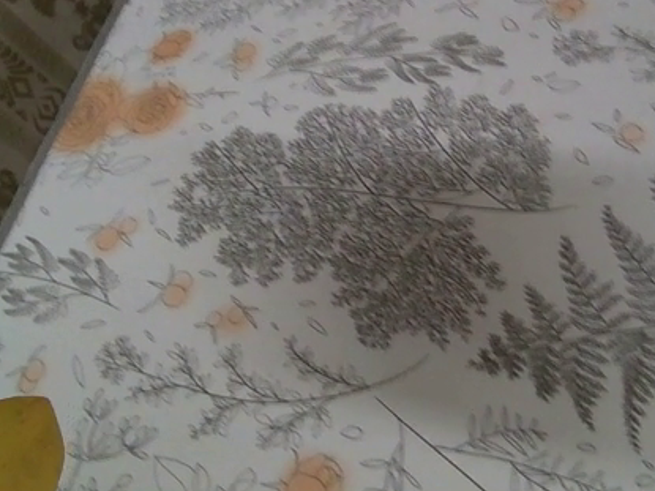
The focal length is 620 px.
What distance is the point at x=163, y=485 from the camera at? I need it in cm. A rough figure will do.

About 22 cm

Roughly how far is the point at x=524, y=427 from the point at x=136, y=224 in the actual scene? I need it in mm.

About 177 mm

